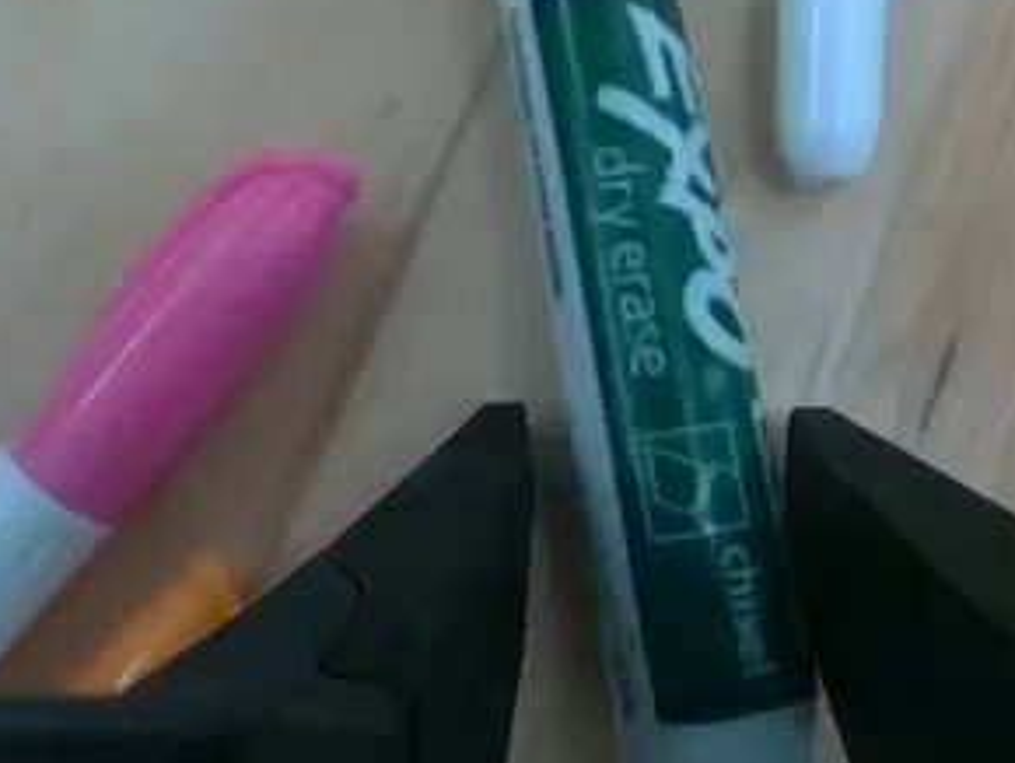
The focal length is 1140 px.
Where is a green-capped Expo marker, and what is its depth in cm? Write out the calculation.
Location: (628, 281)
Edge pixels: (539, 268), (728, 234)
Size in the image = √((728 - 539)² + (268 - 234)²) = 192 px
Physical size ≈ 1.6 cm
Depth = focal length · physical size / size in the image = 1140 · 1.6 / 192 = 9.5 cm
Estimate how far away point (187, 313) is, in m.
0.101
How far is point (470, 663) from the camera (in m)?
0.072
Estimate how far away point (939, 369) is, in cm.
11.1
